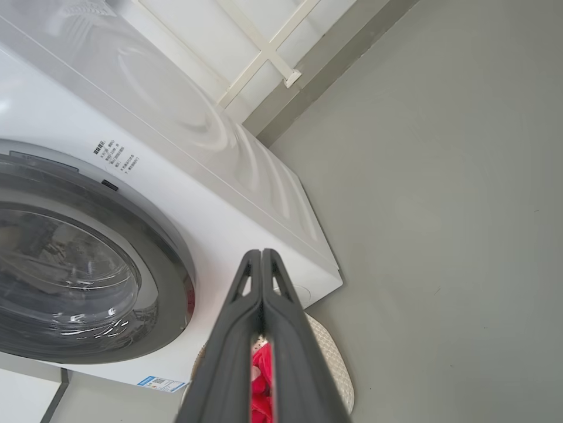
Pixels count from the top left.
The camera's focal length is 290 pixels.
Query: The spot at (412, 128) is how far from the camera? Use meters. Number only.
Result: 0.695
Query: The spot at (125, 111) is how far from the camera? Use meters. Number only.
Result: 0.361
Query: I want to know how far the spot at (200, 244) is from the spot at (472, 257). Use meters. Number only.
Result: 0.422
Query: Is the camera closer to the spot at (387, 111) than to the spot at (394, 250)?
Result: No
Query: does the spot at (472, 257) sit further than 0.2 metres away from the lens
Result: Yes
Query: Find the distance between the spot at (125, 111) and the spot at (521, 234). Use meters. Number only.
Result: 0.578
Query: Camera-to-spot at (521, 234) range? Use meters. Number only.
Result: 0.432
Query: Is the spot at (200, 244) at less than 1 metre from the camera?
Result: Yes
